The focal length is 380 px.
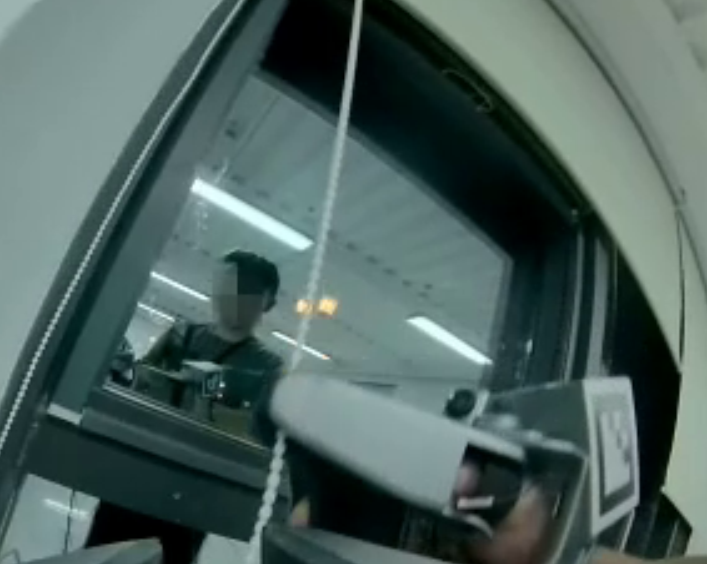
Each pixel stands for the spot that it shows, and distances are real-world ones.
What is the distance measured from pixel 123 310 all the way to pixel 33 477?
19.9 centimetres

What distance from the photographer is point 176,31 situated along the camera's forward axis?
341mm

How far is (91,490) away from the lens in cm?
26.6

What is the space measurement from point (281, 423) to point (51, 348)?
247mm

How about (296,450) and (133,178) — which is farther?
(133,178)

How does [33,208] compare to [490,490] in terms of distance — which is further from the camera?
[33,208]

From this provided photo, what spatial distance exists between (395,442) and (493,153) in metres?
0.796

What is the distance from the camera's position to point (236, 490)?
14.28 inches

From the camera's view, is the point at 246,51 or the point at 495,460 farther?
the point at 246,51

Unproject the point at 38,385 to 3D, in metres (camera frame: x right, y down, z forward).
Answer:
(-0.258, 0.081, 0.230)

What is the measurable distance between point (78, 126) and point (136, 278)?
0.154m

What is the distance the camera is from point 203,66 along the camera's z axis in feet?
1.330

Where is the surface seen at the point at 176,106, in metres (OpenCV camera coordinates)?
(-0.165, -0.188, 0.348)

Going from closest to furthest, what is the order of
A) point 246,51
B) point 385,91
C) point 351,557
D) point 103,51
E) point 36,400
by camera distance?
point 351,557
point 36,400
point 103,51
point 246,51
point 385,91

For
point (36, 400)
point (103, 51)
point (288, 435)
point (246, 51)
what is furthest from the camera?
point (246, 51)

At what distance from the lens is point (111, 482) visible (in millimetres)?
279

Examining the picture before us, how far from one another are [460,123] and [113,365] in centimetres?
74.4

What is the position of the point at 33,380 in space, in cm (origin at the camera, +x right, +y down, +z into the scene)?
(-25.7, 7.5, 22.4)

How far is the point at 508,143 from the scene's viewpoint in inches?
31.25

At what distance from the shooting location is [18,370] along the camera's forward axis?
21.2 centimetres

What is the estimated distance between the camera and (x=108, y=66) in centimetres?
29.3

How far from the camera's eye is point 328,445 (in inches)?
4.98

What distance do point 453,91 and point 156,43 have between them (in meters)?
0.545
